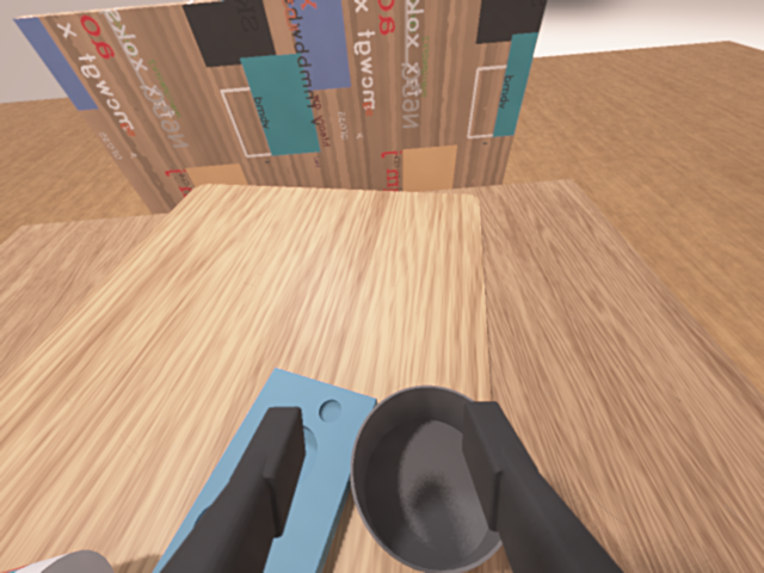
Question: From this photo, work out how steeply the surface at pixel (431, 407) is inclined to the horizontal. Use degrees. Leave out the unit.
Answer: 89

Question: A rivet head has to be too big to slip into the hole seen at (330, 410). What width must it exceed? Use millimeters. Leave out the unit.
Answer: 14

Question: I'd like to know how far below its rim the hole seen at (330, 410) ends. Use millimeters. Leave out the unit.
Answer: 3

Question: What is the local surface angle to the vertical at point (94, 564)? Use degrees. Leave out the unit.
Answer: 0

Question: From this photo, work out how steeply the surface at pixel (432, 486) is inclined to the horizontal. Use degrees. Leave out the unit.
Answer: 0

